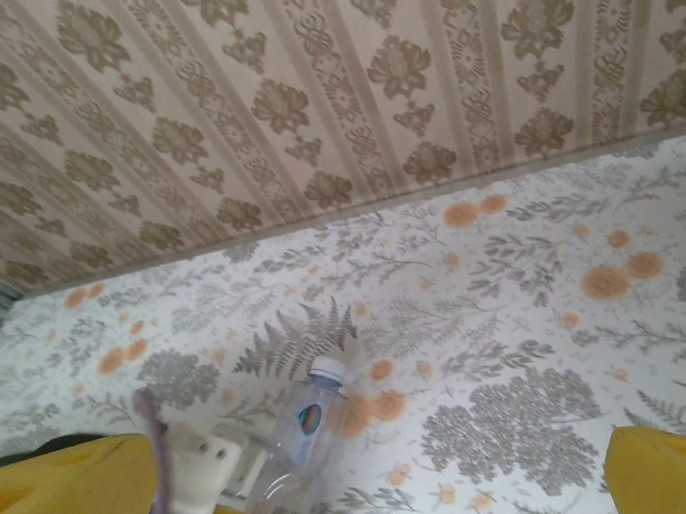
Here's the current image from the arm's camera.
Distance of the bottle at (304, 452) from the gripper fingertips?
~32.6cm
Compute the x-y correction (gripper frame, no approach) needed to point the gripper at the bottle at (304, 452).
left by 6.1cm, down by 23.0cm
